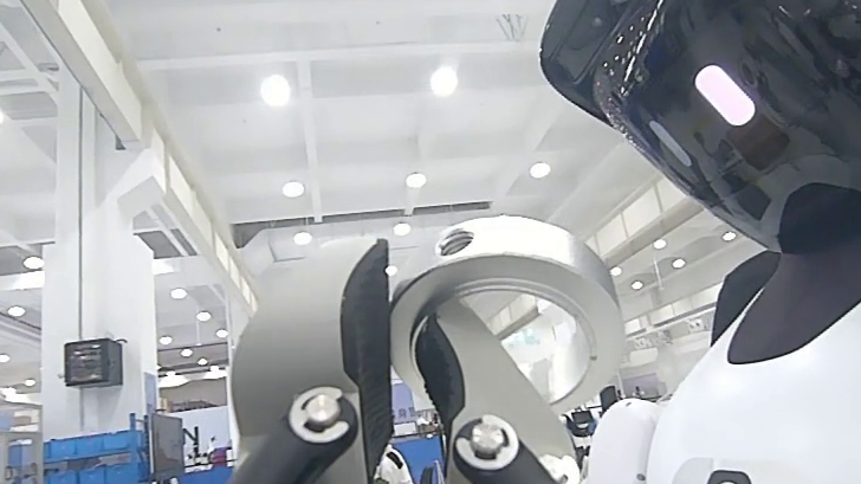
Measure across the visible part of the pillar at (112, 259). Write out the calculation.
Real size ≈ 126.3 cm
Edges: (44, 258), (152, 260)
Size in the image = sqrt((152 - 44)^2 + (260 - 258)^2) = 108 px
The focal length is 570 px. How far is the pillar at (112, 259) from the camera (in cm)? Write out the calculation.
Distance = focal length * real size / size in the image = 570 * 126.3 / 108 = 666.6 cm
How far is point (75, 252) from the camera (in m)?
5.981
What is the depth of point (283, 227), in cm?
925.1
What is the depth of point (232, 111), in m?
6.860
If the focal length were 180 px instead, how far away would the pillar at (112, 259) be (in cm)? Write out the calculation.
Distance = focal length * real size / size in the image = 180 * 126.3 / 108 = 210.5 cm
